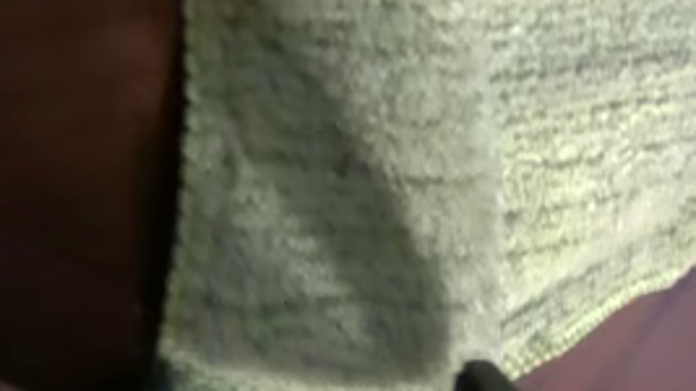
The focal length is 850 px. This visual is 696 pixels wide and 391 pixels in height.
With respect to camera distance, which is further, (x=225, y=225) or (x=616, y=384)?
(x=616, y=384)

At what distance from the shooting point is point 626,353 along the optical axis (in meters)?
0.202

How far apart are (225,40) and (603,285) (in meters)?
0.109

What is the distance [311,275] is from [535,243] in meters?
0.056

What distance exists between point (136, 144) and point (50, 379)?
0.025 meters

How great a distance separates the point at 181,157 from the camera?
8.9 centimetres

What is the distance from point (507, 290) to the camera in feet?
0.467

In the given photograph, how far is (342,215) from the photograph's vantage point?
3.84 inches

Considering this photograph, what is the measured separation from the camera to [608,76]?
0.465ft

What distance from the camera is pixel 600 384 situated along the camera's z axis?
0.196m

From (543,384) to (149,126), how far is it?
0.378 ft

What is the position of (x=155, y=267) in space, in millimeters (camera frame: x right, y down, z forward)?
(-21, 8, 92)

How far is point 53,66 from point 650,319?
16.8 cm

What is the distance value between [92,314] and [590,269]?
4.02 inches

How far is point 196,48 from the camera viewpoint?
8.5cm

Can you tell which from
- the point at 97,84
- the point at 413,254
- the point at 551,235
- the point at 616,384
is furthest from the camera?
the point at 616,384

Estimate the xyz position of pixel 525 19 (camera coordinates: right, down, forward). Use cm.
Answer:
(2.6, -2.6, 12.4)

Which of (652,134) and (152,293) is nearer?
(152,293)

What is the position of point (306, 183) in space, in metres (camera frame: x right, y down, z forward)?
(-0.005, -0.001, 0.095)

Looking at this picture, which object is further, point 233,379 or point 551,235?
point 551,235

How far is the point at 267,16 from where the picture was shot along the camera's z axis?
8.5 centimetres

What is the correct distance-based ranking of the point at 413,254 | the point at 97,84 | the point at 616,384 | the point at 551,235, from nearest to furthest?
the point at 97,84
the point at 413,254
the point at 551,235
the point at 616,384

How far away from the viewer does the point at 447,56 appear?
3.85 inches
